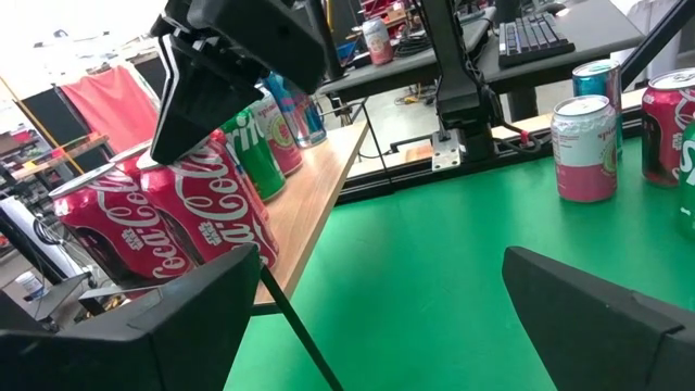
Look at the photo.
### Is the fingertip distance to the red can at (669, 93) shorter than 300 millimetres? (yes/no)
no

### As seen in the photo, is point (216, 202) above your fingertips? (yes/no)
yes

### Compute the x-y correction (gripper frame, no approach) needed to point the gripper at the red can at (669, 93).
right by 325 millimetres; up by 34 millimetres

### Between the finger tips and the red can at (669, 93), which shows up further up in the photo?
the red can at (669, 93)

